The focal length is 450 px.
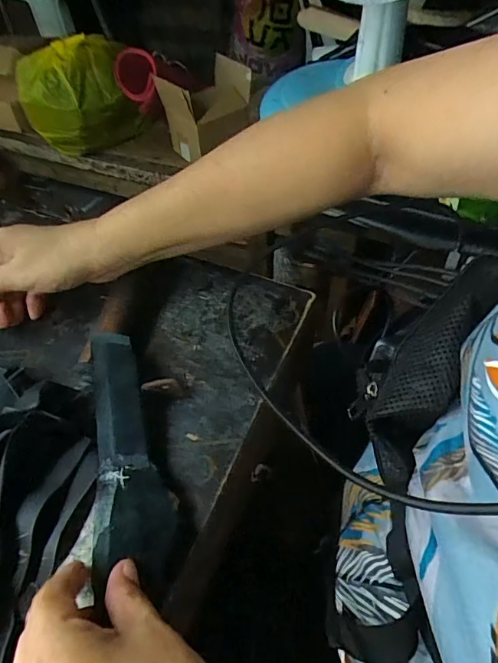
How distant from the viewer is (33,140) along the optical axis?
1176 mm

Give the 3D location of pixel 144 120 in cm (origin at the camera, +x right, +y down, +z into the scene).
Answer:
(-23.6, -47.7, 102.0)

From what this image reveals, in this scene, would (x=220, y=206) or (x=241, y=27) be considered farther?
(x=241, y=27)

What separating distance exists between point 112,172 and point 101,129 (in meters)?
0.10

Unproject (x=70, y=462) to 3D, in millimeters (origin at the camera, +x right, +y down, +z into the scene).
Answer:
(-112, 82, 283)

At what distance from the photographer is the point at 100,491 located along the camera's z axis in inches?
10.73

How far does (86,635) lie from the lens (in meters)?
0.18

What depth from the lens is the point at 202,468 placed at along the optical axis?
301 millimetres

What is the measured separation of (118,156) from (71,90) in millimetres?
164

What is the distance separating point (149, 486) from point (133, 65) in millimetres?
973

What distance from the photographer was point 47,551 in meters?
0.26

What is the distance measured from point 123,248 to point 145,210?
3.5 centimetres

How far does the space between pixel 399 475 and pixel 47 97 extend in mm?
998

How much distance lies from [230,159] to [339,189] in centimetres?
8.0

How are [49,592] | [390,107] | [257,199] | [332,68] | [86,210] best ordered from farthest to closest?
[86,210] → [332,68] → [257,199] → [390,107] → [49,592]

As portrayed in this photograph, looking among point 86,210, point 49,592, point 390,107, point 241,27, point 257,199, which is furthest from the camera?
point 241,27

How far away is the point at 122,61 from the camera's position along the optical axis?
3.204 ft

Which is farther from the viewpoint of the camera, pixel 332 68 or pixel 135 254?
pixel 332 68

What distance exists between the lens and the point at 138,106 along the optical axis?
100.6 cm

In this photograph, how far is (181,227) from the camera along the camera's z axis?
1.120ft

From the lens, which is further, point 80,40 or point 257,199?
point 80,40

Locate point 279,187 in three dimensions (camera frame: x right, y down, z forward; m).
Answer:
(0.022, -0.104, 0.326)

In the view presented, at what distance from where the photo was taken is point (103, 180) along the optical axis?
44.09 inches
